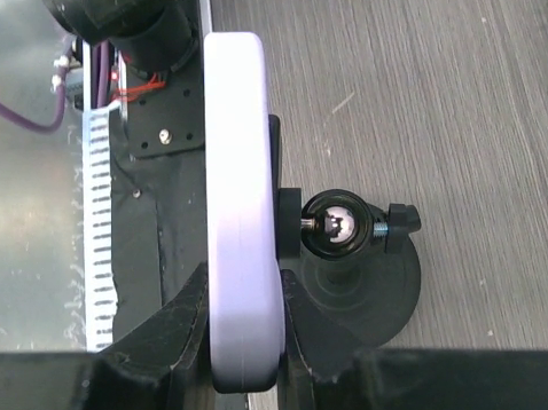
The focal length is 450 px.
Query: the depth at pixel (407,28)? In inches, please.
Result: Roughly 14.5 inches from the viewpoint.
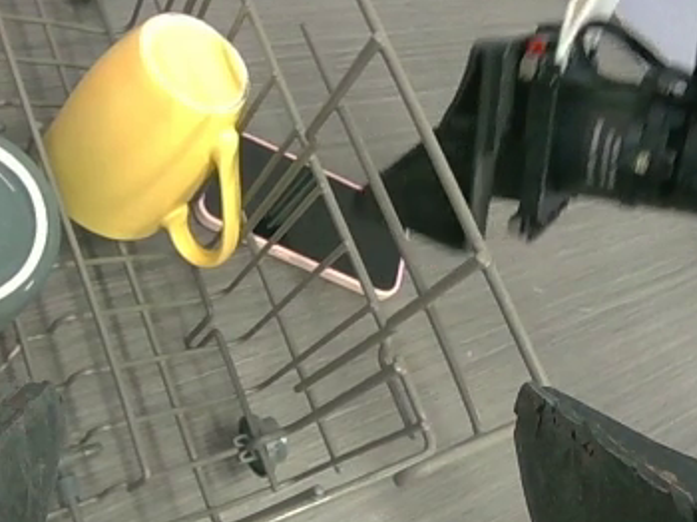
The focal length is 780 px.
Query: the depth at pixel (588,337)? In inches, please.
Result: Roughly 24.8 inches from the viewpoint.
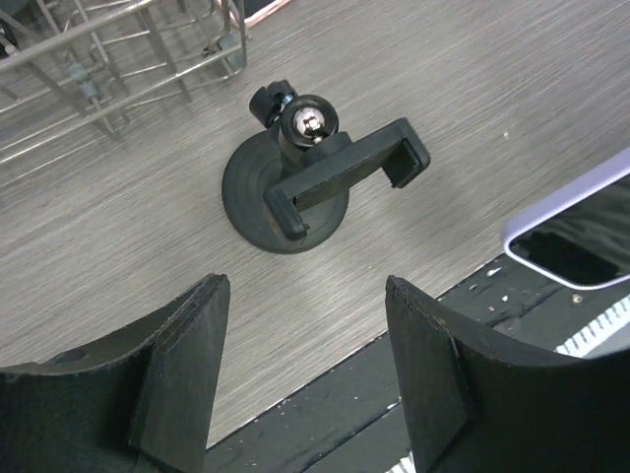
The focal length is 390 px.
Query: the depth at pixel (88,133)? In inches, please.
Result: Roughly 13.0 inches from the viewpoint.
